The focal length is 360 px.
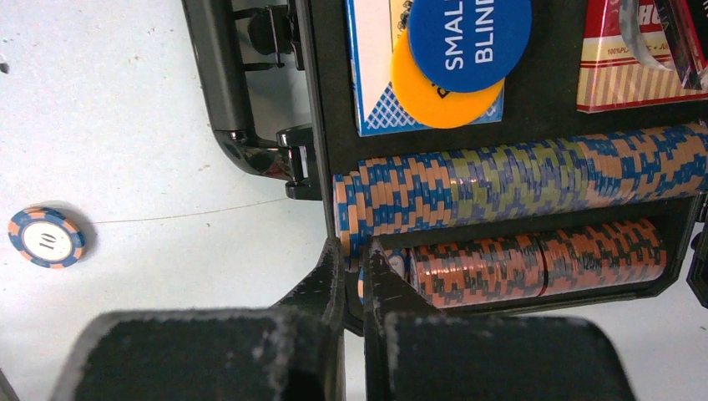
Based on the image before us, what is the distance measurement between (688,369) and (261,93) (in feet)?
1.42

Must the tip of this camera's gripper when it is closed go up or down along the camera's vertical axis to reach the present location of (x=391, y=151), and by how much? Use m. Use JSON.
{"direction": "up", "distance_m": 0.041}

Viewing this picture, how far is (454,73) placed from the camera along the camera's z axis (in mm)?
144

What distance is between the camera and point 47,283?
0.791 feet

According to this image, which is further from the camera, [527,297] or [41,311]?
[41,311]

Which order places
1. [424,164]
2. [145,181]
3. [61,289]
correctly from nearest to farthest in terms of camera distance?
[424,164], [145,181], [61,289]

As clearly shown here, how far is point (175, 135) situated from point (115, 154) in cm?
3.8

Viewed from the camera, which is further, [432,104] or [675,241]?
[675,241]

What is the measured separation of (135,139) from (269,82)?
0.286 ft

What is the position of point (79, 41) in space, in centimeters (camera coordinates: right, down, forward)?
(-14.8, -8.6, 18.9)

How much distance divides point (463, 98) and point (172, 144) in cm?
16.7

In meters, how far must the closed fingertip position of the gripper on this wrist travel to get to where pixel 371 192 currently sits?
0.03

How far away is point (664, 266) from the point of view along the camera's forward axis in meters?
0.19

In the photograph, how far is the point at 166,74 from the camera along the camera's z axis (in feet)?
0.65

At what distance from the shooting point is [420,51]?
5.51 inches

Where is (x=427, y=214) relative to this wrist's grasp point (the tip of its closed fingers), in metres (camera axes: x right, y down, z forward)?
(0.034, -0.011, 0.018)

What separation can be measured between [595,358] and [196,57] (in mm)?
204

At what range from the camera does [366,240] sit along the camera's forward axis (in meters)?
0.14

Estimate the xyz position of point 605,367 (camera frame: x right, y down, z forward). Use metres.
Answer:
(0.022, 0.014, 0.031)

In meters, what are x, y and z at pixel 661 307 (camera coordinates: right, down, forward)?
(0.253, 0.088, 0.295)

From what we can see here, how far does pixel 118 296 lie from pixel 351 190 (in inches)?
7.89

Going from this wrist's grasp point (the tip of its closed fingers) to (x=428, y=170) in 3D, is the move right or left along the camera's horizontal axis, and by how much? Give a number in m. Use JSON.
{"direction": "right", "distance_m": 0.034}

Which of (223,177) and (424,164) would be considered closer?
(424,164)

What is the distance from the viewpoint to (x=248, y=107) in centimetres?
19.0

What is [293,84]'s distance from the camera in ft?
0.68

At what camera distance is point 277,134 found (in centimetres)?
17.2

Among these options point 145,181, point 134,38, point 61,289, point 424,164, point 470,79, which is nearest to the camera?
point 470,79
